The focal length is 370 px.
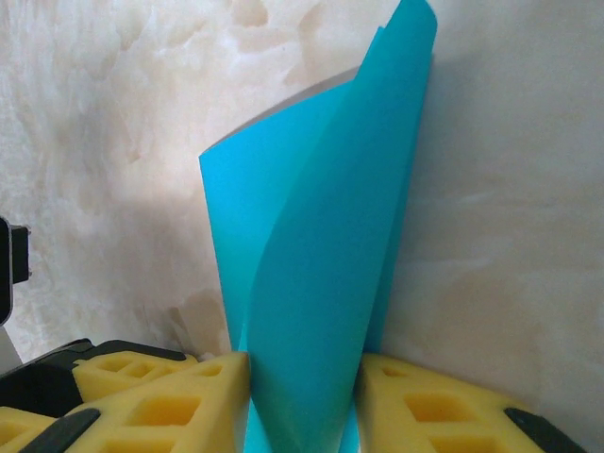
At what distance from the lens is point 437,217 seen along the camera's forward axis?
7.5 cm

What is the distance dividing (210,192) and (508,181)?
0.281 feet

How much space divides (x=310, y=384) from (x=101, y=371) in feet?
0.302

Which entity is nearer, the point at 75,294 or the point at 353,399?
the point at 353,399

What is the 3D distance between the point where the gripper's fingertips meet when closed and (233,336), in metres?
0.043

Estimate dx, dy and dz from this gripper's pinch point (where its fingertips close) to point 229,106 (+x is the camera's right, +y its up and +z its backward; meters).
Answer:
(-0.023, 0.073, -0.019)

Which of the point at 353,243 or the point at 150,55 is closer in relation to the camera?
the point at 353,243

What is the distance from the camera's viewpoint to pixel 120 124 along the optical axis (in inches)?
6.42

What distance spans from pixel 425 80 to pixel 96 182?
0.177 m

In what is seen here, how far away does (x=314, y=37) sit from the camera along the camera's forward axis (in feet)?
0.290

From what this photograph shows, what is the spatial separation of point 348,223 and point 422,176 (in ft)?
0.061

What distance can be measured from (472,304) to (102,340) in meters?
0.219

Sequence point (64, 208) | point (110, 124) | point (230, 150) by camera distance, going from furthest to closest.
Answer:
point (64, 208) > point (110, 124) > point (230, 150)

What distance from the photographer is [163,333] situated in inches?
6.50

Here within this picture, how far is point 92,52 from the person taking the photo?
6.72 inches

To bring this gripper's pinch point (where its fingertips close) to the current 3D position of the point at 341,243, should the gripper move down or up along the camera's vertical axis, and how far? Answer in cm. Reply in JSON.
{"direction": "up", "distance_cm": 3.3}

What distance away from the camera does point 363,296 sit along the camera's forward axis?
0.252ft

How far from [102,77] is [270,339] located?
0.500 feet

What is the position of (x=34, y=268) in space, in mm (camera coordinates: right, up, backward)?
(-225, -32, -308)

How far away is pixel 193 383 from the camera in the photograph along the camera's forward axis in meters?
0.073

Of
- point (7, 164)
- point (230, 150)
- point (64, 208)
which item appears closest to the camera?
point (230, 150)

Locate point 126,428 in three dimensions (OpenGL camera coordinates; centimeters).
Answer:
(-2.8, -3.2, -5.9)

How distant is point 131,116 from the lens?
155 millimetres

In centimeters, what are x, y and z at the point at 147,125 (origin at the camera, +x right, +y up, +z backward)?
(-6.1, 4.2, -14.7)

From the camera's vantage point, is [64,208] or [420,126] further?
[64,208]

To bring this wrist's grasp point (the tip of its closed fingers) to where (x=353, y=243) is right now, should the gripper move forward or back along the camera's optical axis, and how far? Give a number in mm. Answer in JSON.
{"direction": "back", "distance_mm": 20}

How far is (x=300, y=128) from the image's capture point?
0.089 metres
